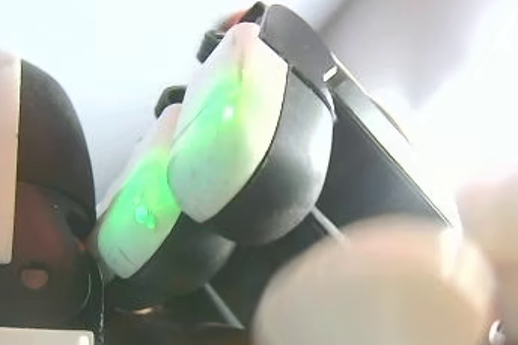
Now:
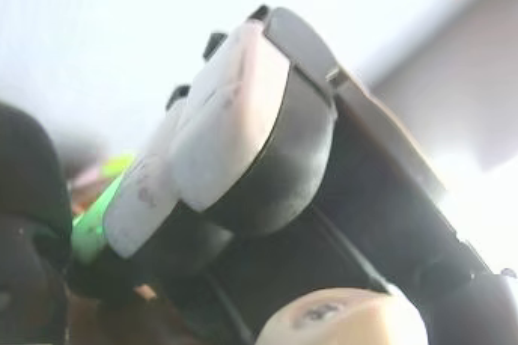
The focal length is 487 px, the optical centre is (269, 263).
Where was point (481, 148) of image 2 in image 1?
[409, 87]
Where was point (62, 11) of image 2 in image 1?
out of view
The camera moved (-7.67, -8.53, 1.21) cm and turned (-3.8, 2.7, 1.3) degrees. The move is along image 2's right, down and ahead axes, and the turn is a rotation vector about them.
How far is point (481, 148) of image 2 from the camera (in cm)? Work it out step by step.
In image 1: (409, 87)
Lens distortion: small
Without the rotation = (409, 87) rotated by (3.8, -2.7, -1.3) degrees = (383, 49)
Shift in y = 49 - 148 = -99 px
Pixels from centre = 49 - 263 = -214 px
Depth = (focal length · move down - pixels from centre · move ahead) / shift = (487 · (-8.53) - (-214) · 1.21) / (-99) = (-4154.11 - (-258.94)) / (-99) = -3895.17 / (-99) = 39.3 cm
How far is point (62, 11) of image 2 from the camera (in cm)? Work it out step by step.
In image 1: out of view, so can't triangulate
Depth by eye ≈ 16.0 cm
